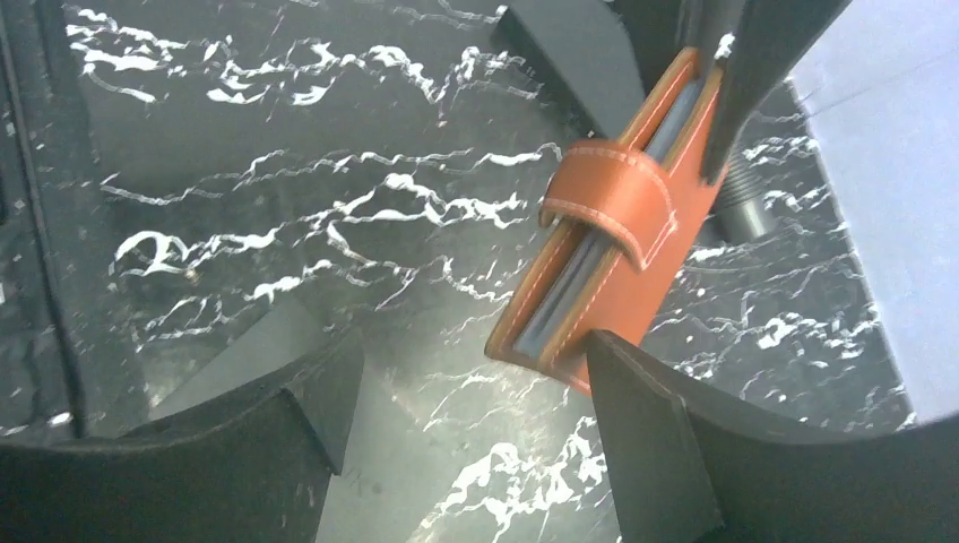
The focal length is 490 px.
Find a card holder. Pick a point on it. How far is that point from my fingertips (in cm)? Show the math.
Where the fingertips would meet: at (454, 334), depth ≈ 14.9 cm
Card holder: at (628, 203), depth ≈ 14.2 cm
Forward = object depth − fingertip depth = 14.2 − 14.9 = -0.7 cm
Right of the fingertips ≈ 5.1 cm
Down from the fingertips ≈ -3.9 cm
Total distance = √(forward² + right² + down²) = √((-0.7)² + 5.1² + (-3.9)²) = 6.5 cm
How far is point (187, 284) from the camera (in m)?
0.32
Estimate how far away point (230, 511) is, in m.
0.07
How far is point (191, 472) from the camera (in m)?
0.06
